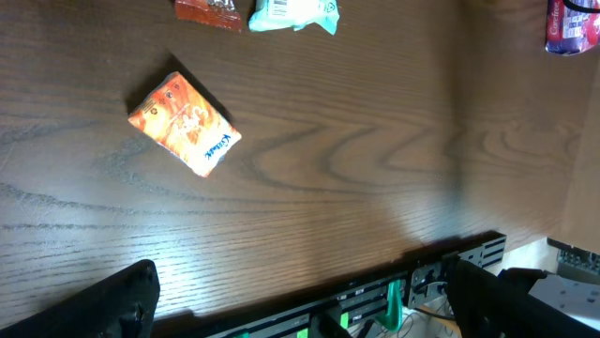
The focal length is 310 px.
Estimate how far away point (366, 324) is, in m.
0.444
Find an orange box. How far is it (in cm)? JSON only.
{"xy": [175, 116], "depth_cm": 23.3}
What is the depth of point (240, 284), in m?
0.328
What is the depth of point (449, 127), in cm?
47.9
